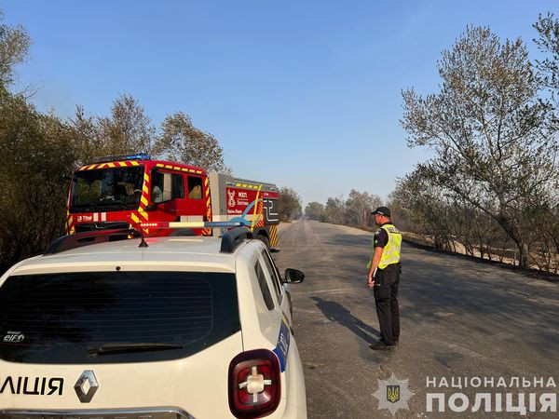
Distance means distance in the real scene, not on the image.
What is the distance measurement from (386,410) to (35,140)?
36.3ft

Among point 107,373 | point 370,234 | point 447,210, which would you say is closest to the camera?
point 107,373

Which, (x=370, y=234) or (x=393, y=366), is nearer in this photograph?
(x=393, y=366)

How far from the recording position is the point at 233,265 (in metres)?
1.95

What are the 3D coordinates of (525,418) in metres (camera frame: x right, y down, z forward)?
(2.20, 1.87, 3.28)

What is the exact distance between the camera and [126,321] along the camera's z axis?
1773 mm

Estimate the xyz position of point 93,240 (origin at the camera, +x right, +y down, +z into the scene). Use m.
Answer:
(-1.51, 0.25, 2.99)

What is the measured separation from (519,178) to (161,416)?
15.4 metres

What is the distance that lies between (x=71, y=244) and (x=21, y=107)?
10186 mm

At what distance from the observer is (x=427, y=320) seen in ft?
20.4

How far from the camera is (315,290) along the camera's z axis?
8.82 meters

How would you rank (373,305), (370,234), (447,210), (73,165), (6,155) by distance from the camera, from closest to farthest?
(373,305)
(6,155)
(73,165)
(447,210)
(370,234)

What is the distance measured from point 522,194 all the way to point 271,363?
14.6m

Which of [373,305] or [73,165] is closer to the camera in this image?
[373,305]

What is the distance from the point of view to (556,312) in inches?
270

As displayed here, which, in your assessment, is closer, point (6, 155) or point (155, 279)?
point (155, 279)

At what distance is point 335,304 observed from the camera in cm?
741

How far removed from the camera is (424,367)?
4.31 metres

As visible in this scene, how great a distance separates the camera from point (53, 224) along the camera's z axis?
11531 millimetres

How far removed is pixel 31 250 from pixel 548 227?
16.4 meters

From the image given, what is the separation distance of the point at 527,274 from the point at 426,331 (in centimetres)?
857

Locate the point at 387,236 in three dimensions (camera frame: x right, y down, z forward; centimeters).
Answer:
(142, 35, 486)

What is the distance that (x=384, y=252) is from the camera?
4898mm
